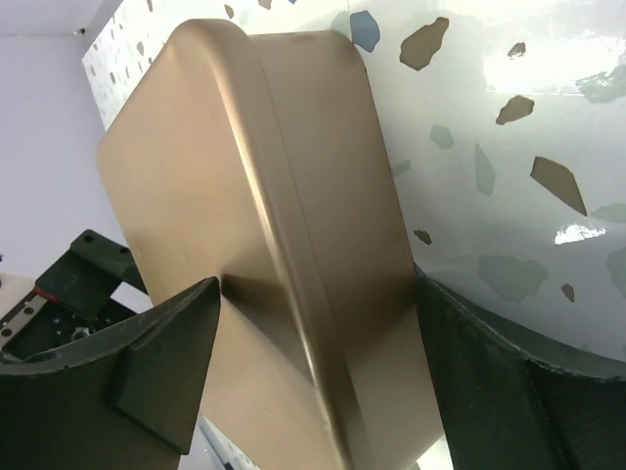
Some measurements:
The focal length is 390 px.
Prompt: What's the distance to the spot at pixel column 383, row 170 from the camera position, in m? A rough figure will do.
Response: The spot at pixel column 383, row 170 sits about 0.14m away.

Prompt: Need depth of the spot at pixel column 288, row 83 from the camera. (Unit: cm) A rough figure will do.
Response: 12cm or so.

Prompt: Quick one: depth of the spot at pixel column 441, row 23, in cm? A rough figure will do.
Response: Depth: 11cm.

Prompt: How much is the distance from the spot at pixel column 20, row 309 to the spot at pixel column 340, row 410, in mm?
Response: About 275mm.

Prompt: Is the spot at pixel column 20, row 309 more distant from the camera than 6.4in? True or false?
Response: True.

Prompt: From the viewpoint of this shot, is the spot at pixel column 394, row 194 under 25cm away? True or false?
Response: True.

